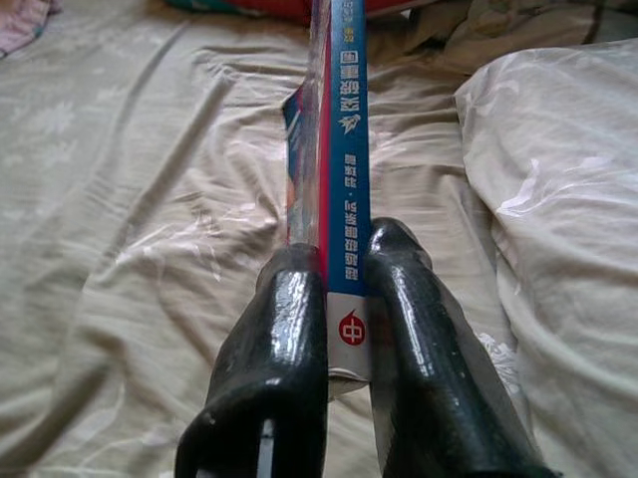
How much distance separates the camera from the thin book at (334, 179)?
9.8 cm
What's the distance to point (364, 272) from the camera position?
8.6 cm
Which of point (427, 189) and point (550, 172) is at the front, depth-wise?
point (550, 172)
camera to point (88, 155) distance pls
56.1 cm
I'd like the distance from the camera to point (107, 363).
33.3 cm
